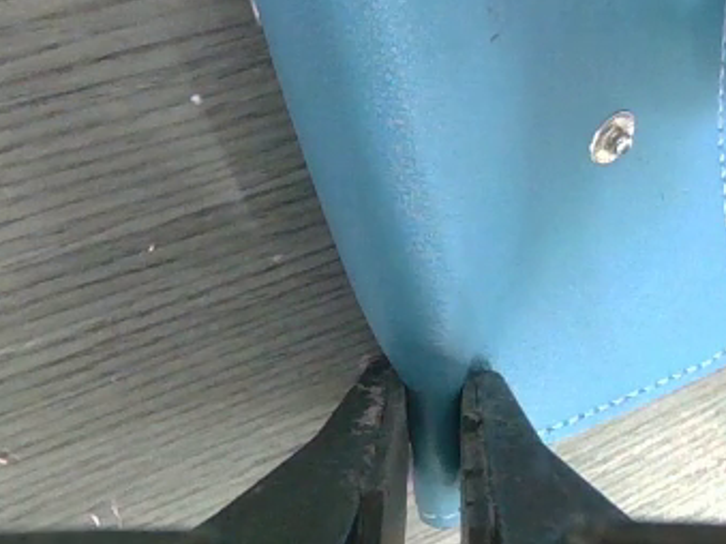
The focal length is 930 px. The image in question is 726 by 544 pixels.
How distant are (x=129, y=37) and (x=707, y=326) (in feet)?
0.34

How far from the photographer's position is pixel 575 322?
0.465 feet

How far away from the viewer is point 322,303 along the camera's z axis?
14.2 centimetres

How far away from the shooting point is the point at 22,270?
12.3 cm

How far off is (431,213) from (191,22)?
0.129ft

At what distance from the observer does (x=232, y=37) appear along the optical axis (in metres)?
0.12

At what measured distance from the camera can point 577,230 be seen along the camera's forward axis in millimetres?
134

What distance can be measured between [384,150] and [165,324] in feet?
0.14

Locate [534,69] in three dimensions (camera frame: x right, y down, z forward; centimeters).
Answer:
(2.3, -2.6, 11.9)

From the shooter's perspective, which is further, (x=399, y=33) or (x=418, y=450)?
(x=418, y=450)

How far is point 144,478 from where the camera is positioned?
0.460 ft

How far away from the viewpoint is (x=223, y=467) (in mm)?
145

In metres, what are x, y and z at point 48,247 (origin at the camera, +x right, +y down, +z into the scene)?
(-0.040, -0.003, 0.124)

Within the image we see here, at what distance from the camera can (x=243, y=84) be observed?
0.415ft

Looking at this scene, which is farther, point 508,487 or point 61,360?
point 61,360

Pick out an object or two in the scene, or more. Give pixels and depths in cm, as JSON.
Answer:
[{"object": "stud", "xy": [615, 140], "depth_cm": 13.0}]

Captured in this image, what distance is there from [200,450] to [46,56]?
0.06m
